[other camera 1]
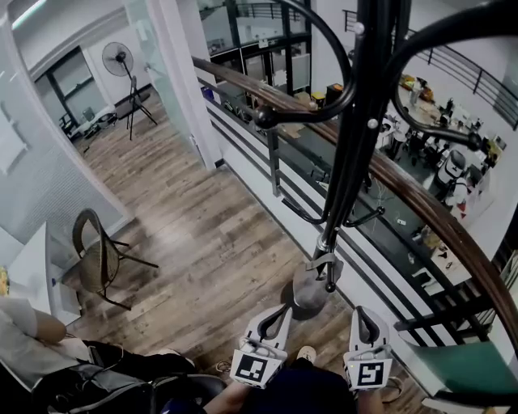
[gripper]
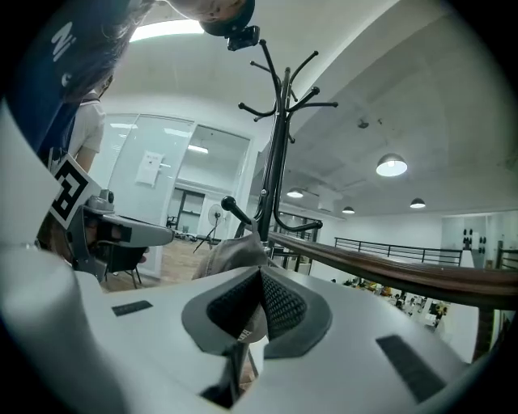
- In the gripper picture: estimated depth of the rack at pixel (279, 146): 0.3 m
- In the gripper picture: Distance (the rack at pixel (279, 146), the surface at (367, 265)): 0.4 m
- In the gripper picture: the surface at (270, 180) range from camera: 0.3 m
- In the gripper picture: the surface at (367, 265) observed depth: 0.3 m
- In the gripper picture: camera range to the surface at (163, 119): 1.4 m
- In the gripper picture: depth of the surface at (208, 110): 1.6 m
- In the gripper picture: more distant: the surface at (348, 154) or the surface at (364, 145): the surface at (348, 154)
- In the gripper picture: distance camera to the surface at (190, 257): 2.4 m
